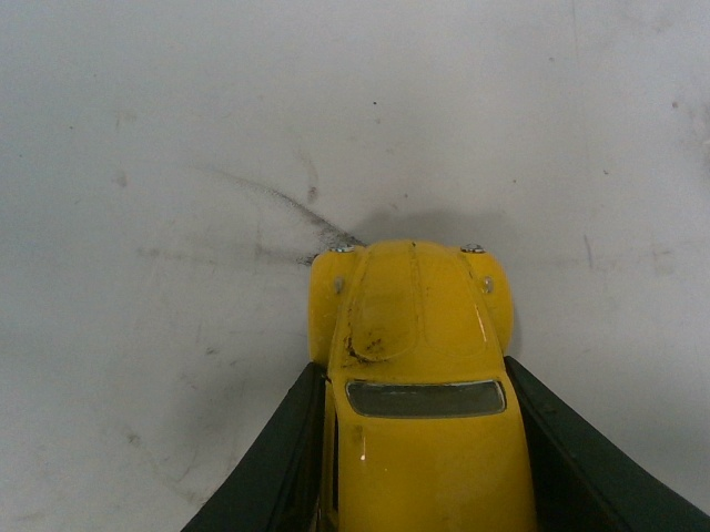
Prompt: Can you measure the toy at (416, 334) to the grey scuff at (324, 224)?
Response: 4.8 cm.

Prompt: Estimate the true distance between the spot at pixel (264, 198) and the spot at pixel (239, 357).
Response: 4.4 cm.

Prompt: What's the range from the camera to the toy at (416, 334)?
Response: 8.7 cm.

